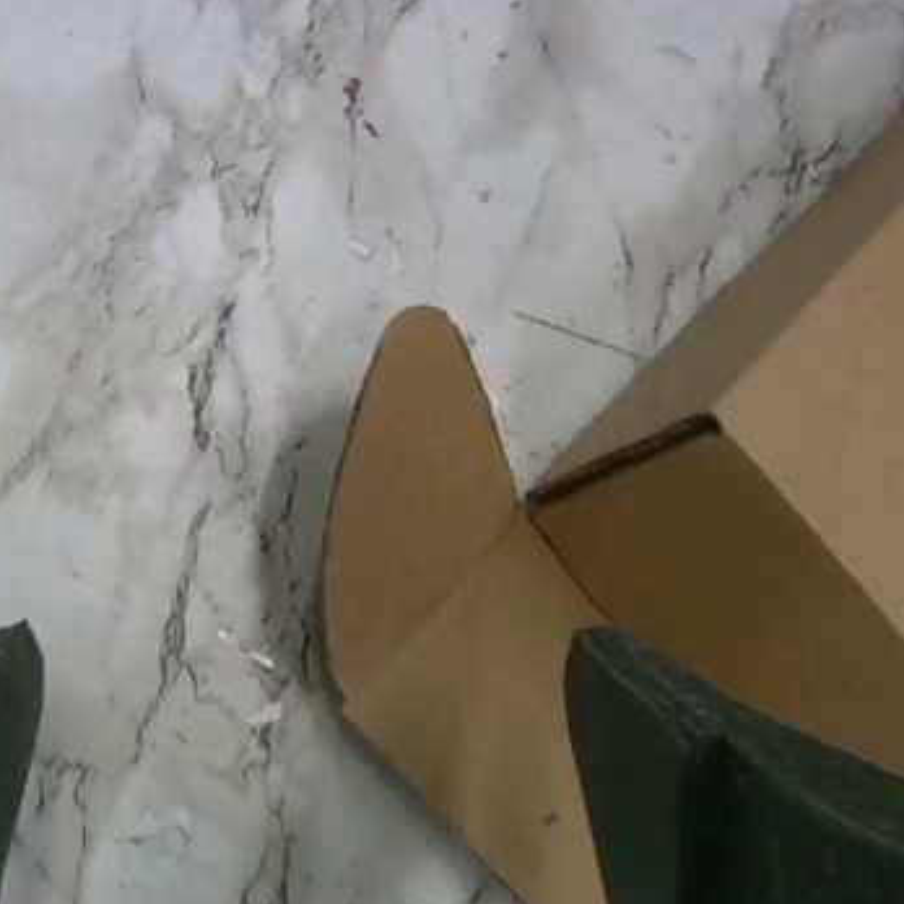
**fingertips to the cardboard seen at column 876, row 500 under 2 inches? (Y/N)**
N

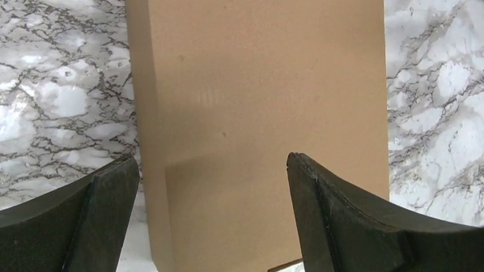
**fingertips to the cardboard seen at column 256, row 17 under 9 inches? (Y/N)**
Y

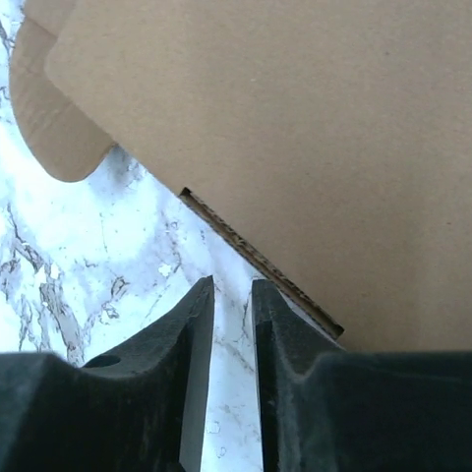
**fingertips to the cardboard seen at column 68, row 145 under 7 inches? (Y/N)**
Y

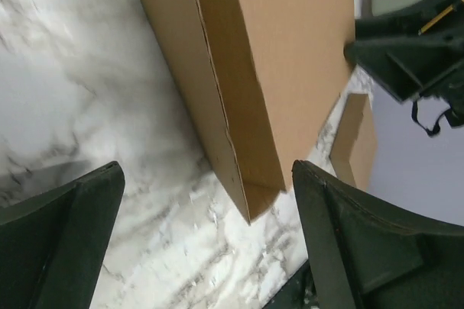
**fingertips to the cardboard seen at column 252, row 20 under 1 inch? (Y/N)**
N

